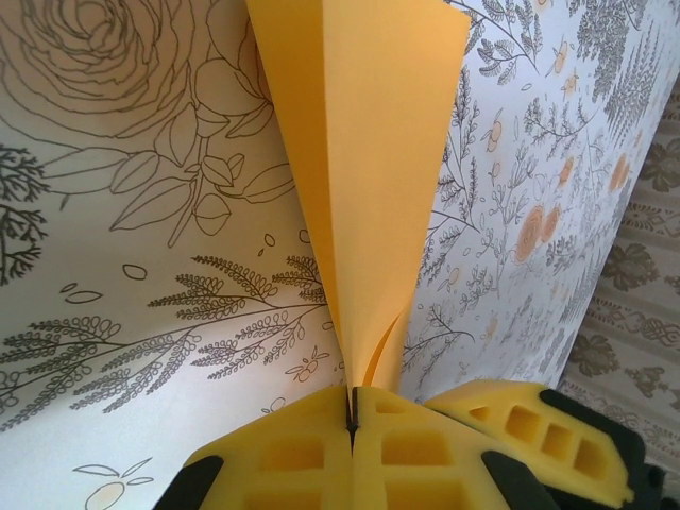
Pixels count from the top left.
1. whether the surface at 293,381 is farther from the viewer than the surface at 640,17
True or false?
false
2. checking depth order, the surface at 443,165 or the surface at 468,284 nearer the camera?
the surface at 443,165
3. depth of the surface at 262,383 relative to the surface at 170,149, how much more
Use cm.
around 4 centimeters
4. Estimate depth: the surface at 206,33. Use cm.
around 8 centimeters
